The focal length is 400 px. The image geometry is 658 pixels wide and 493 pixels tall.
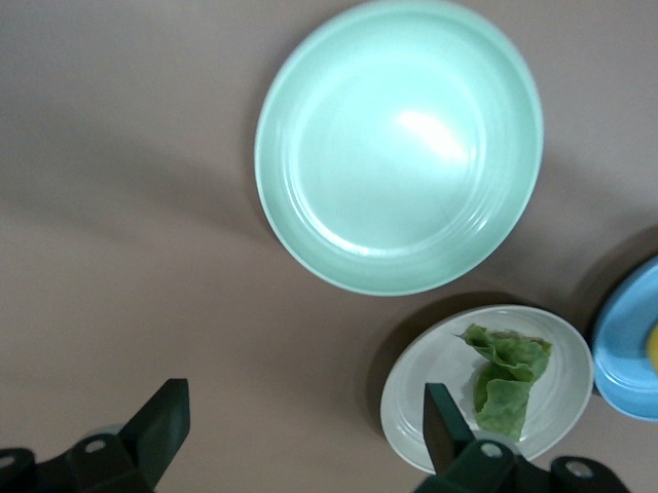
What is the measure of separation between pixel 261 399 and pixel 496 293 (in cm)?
23.4

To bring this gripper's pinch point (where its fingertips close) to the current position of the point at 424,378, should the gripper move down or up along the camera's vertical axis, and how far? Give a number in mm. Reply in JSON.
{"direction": "down", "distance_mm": 58}

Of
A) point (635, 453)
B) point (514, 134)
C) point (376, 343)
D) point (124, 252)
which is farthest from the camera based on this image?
point (635, 453)

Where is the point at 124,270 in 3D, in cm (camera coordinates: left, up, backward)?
(16.3, -1.6, -31.3)

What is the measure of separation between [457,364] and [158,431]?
0.305m

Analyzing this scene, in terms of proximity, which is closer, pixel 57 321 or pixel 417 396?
pixel 57 321

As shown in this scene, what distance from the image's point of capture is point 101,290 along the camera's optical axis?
1.040 feet

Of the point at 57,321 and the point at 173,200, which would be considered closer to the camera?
the point at 173,200

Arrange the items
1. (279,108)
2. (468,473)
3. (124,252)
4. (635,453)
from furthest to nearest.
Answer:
(635,453), (124,252), (279,108), (468,473)

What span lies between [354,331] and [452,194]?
0.471 ft

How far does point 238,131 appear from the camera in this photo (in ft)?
0.925

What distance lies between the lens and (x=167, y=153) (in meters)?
0.283

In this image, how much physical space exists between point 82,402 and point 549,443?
1.464ft

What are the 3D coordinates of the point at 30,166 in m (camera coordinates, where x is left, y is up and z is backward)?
(0.212, 0.059, -0.278)

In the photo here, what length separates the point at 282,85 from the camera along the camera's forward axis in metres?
0.249

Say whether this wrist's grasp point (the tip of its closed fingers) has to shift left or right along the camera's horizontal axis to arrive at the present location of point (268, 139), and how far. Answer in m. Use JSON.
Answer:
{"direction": "left", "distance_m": 0.032}

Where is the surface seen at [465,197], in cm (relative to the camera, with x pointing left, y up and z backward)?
(-10.3, 4.1, -30.8)

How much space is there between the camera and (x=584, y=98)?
0.294 metres

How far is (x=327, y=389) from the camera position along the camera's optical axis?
374 mm

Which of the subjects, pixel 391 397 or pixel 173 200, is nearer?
pixel 173 200

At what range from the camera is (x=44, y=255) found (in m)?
0.302

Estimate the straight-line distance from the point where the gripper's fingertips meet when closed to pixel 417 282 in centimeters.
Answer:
17.3

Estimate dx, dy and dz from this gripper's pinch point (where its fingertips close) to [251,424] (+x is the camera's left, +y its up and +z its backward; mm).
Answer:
(67, -105, -217)

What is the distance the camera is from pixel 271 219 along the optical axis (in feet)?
0.908

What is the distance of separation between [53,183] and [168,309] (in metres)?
0.125

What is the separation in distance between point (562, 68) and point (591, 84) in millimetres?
27

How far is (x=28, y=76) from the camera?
0.257m
